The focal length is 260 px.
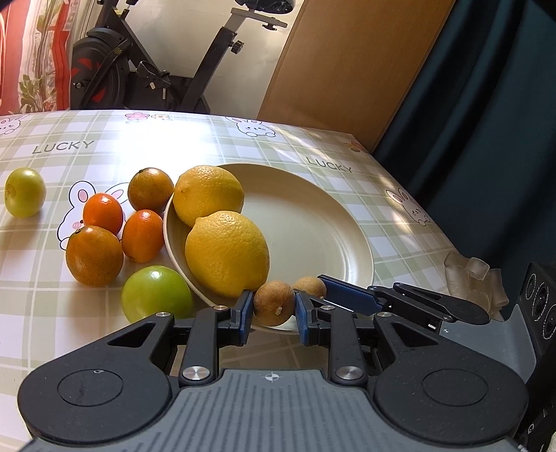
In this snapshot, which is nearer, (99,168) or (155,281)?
(155,281)

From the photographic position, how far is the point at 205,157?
314 millimetres

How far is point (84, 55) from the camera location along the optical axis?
70.3 cm

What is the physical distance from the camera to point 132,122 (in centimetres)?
32.2

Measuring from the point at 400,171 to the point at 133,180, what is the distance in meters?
0.578

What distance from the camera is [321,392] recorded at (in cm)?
5.2

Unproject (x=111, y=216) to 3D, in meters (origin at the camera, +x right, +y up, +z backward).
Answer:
(-0.126, 0.008, -0.169)

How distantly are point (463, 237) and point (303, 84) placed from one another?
18.90 inches

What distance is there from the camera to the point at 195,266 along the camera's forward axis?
0.527 feet

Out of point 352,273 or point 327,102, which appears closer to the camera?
point 352,273

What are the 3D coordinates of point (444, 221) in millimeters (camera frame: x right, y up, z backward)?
(333, 12, -447)

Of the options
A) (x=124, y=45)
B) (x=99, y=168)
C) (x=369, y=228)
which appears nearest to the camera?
(x=99, y=168)

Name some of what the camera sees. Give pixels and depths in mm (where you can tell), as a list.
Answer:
- small brown fruit (273, 303): 134 mm
- cream plate (313, 226): 281 mm
- yellow-green fruit (24, 192)
- green fruit (156, 294): 131 mm

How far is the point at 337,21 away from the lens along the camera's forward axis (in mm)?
434

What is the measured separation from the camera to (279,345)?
17.7 cm

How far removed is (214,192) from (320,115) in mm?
496

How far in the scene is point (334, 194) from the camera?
1.169ft

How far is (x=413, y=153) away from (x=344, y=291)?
19.86 inches
